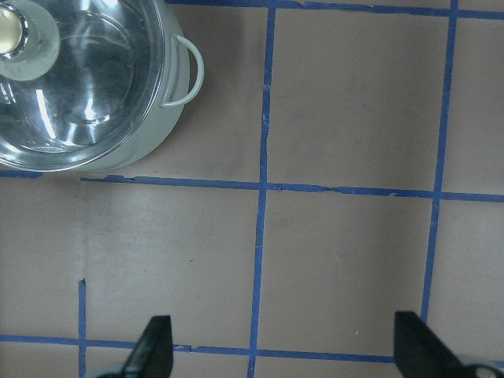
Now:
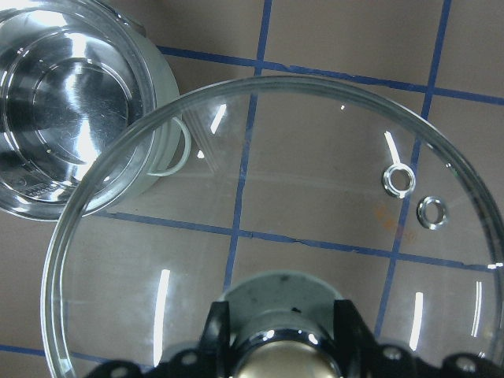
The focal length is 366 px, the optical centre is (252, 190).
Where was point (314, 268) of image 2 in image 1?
[351, 217]
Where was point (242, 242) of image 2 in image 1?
[272, 197]
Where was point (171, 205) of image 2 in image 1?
[192, 162]
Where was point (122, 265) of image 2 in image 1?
[144, 234]
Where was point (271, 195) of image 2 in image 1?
[297, 142]
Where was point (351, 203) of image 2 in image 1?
[384, 142]
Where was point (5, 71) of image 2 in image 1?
hidden
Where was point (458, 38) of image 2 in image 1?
out of view
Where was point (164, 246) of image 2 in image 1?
[188, 209]
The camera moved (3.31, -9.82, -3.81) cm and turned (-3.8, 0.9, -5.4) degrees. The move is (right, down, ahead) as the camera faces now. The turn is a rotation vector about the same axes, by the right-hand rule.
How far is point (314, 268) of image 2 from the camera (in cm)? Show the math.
In image 1: (351, 217)
Lens distortion: small
With the camera's turn undone = (351, 217) rotated by (3.8, -0.9, 5.4) degrees = (343, 202)
Shift in y = 202 - 268 = -66 px
Pixels from centre = 202 - 190 = 12 px
Depth = (focal length * move down - pixels from centre * move ahead) / shift = (366 * (-9.82) - 12 * (-3.81)) / (-66) = (-3594.12 - (-45.72)) / (-66) = -3548.4 / (-66) = 53.8 cm
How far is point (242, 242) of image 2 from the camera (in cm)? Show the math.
In image 1: (272, 197)
Lens distortion: small
With the camera's turn undone = (272, 197) rotated by (3.8, -0.9, 5.4) degrees = (267, 174)
Shift in y = 174 - 242 = -68 px
Pixels from centre = 174 - 190 = -16 px
Depth = (focal length * move down - pixels from centre * move ahead) / shift = (366 * (-9.82) - (-16) * (-3.81)) / (-68) = (-3594.12 - 60.96) / (-68) = -3655.08 / (-68) = 53.8 cm
